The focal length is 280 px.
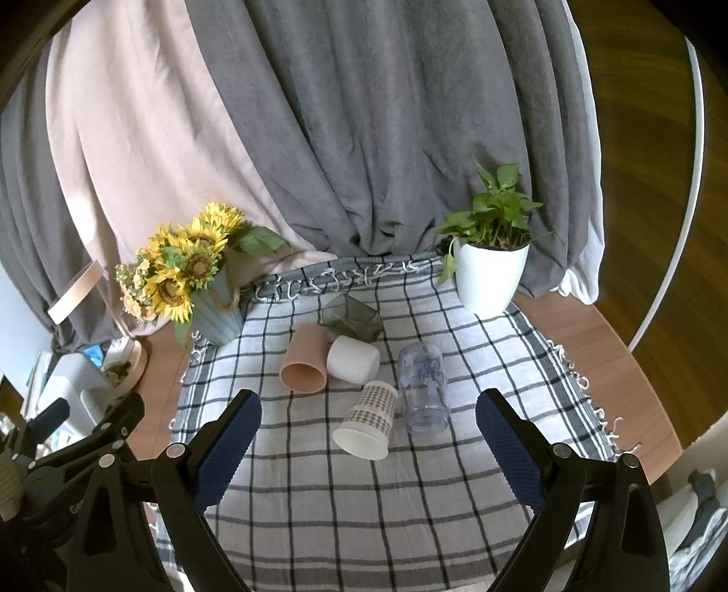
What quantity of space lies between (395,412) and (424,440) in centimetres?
6.1

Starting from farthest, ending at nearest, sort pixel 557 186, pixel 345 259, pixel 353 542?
pixel 345 259 → pixel 557 186 → pixel 353 542

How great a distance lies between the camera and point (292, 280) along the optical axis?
2.083 feet

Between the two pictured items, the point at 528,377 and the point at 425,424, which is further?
the point at 528,377

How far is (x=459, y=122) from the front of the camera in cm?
40.2

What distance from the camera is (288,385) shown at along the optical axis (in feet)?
1.422

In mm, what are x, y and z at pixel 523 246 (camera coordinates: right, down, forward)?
(259, -111, 407)

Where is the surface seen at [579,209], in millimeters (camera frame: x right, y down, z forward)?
(397, -195, 389)

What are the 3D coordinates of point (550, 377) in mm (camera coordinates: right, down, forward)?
(302, 106, 384)

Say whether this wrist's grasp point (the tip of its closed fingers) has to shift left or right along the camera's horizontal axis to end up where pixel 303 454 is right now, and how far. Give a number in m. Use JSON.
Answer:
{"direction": "left", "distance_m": 0.094}

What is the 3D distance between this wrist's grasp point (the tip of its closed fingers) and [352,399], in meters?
0.311

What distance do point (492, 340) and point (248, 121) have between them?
23.53 inches

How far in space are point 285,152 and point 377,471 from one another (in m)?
0.527

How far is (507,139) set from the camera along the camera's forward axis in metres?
0.379

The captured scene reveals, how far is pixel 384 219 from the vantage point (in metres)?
0.545

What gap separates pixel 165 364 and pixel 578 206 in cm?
94.9

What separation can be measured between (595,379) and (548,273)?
9.45 inches

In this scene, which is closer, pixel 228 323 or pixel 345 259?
pixel 228 323

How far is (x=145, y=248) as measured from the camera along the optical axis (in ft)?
1.224

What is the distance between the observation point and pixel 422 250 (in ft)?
2.051

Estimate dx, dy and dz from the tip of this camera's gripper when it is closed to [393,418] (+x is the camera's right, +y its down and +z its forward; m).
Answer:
(0.033, 0.104, 0.227)

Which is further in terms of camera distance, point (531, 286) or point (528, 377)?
point (531, 286)

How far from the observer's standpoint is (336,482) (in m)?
0.326

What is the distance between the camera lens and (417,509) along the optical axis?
0.930ft

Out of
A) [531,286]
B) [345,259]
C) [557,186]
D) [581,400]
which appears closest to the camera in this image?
[581,400]

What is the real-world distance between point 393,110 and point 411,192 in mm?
159

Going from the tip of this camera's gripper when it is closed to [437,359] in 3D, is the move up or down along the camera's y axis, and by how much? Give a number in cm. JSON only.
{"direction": "down", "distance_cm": 2.9}
